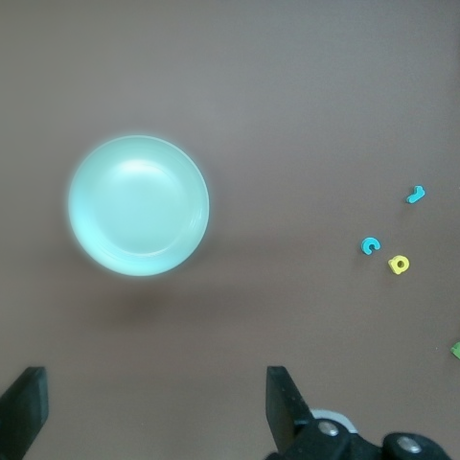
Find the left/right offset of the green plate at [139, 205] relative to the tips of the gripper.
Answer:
Left: 2.0 inches
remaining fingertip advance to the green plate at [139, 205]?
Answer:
15.1 inches
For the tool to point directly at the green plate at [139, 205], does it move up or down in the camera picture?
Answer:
Up
